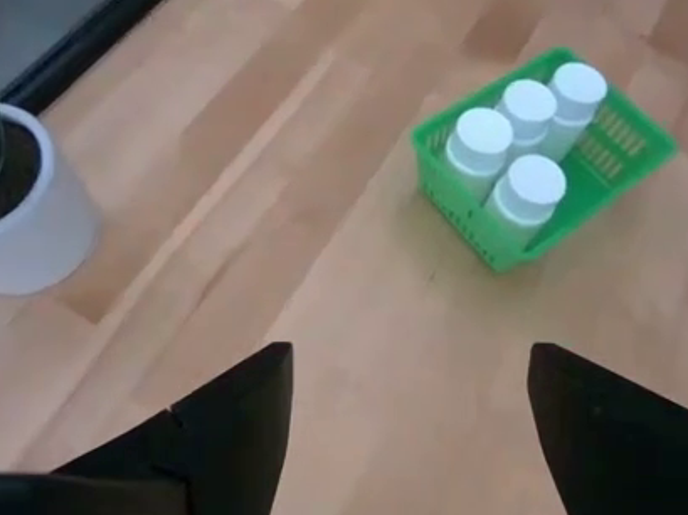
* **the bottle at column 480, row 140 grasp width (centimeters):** 3.8
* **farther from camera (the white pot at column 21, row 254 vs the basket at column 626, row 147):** basket
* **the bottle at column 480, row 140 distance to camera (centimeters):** 33.9
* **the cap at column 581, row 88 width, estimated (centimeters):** 3.5
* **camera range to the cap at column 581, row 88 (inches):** 14.3
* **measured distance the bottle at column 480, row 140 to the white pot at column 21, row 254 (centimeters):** 28.4
